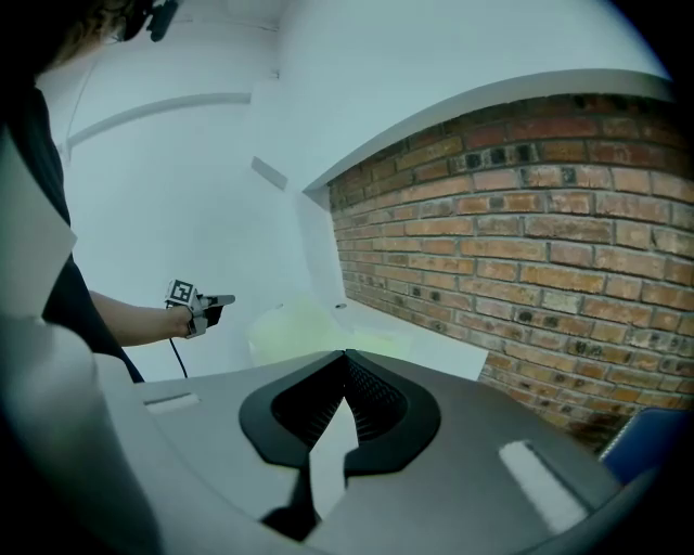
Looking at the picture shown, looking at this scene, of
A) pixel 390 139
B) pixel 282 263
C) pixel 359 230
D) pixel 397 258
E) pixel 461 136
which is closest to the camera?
pixel 461 136

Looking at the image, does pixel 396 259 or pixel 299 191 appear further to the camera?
pixel 299 191

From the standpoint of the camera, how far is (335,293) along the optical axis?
1.011m

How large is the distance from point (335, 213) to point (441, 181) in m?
0.588

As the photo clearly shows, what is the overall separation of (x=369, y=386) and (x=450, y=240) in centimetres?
50.1

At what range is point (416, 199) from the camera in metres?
0.495

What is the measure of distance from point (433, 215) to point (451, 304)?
299mm

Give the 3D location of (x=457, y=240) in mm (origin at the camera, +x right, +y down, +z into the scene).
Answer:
(320, -98, 430)

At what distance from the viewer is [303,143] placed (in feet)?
2.079

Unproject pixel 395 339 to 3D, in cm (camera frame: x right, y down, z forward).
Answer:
(17.5, 25.4, 58.5)

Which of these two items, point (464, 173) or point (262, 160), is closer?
point (464, 173)

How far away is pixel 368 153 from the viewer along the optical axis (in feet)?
1.602

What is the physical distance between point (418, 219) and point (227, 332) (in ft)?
3.581

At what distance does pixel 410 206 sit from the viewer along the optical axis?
0.522 meters

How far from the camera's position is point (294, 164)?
729 millimetres

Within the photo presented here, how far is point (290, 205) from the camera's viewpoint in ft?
2.779

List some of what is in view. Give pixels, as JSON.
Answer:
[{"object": "folder", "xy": [294, 326]}]

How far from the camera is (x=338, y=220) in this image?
0.874 metres
